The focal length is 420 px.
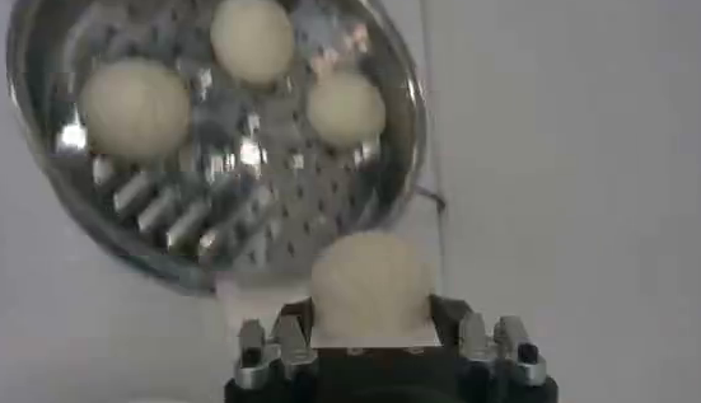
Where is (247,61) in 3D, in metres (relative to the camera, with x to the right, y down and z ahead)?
(-0.089, -0.120, 0.361)

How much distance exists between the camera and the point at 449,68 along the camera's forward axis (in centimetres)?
65.4

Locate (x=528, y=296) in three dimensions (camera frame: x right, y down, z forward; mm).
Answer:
(204, 109, 468)

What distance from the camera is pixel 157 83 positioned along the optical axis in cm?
30.8

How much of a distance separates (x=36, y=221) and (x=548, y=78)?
0.57m

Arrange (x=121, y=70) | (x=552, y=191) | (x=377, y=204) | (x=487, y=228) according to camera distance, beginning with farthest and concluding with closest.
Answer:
(x=487, y=228) → (x=552, y=191) → (x=377, y=204) → (x=121, y=70)

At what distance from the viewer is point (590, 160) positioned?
423 millimetres

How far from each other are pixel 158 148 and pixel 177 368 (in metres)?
0.24

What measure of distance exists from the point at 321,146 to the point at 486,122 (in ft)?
0.93

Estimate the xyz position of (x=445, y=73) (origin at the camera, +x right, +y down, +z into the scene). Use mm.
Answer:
(152, -203, 660)

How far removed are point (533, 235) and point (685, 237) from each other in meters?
0.16

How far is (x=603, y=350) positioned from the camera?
0.38 metres

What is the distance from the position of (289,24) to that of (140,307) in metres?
0.32

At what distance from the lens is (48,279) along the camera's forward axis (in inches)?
15.71

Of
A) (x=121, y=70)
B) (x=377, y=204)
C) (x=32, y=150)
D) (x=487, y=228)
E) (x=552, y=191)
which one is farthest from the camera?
(x=487, y=228)

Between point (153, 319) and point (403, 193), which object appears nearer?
point (403, 193)

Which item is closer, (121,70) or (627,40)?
(121,70)

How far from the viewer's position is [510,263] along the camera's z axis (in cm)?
50.0

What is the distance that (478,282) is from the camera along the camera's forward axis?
0.55 m

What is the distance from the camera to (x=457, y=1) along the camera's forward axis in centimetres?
65.0

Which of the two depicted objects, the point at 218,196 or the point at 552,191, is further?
the point at 552,191

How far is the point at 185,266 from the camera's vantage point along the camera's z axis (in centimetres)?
31.2

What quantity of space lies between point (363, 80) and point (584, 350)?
33.7 centimetres
